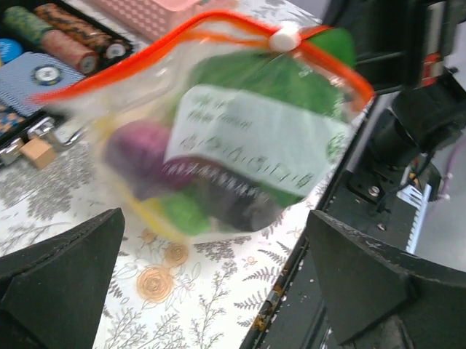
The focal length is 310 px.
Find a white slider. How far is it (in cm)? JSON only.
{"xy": [284, 40], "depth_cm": 18.2}
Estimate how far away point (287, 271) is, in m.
0.386
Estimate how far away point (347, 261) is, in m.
0.102
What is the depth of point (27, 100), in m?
0.403
